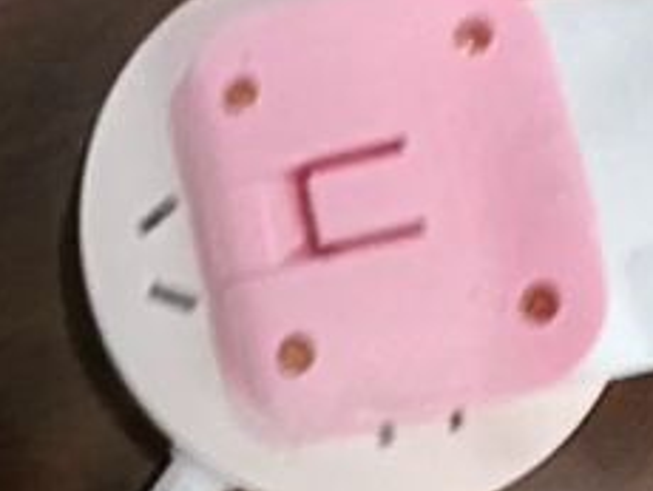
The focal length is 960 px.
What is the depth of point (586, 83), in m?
0.144
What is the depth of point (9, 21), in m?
0.183
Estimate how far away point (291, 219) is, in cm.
13.8
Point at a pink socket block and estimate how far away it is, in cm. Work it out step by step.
Location: (381, 166)
Endpoints: (200, 249), (580, 154)
Size in pixels = √((580 − 200)² + (249 − 154)²) = 392 px
Physical size ≈ 5.9 cm
Distance from the camera = focal length × physical size / size in pixels = 960 × 5.9 / 392 = 14.4 cm
